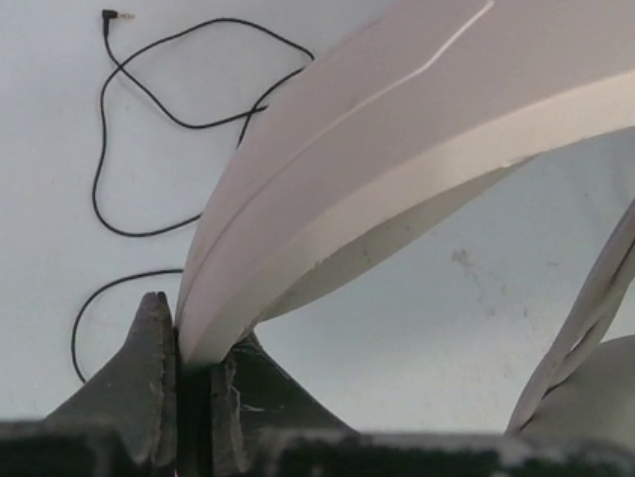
whether the spot at <343, 334> is farther from the viewer than the spot at <264, 418>
(yes/no)
yes
what depth is the spot at <352, 162> at
Answer in inches.
The camera is 3.5 in from the spot at <352, 162>.
how much deeper in the frame is the spot at <560, 273> than the spot at <109, 375>
Answer in inches.
13.8 in behind.
camera to the spot at <291, 397> distance pls
Answer in inches.
Roughly 3.5 in from the viewpoint.
What's the distance between the spot at <264, 418> and the spot at <343, 334> (inches)?
It's about 14.3 in.
Where along the depth axis is the spot at <284, 29>, counting from the camera (inches)?
20.9 in, roughly.
How far is the spot at <109, 375> located from the spot at <291, 397> (inches)?
Roughly 1.1 in in a straight line.
